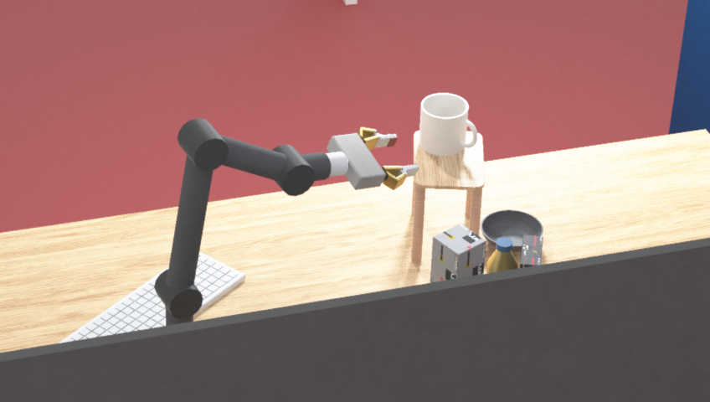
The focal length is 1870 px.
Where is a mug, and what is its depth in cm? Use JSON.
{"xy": [445, 125], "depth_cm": 356.0}
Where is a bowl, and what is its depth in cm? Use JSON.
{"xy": [510, 227], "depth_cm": 372.9}
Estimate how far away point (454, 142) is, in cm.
358.9
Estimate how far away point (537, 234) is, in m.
3.691
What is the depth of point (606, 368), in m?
3.001
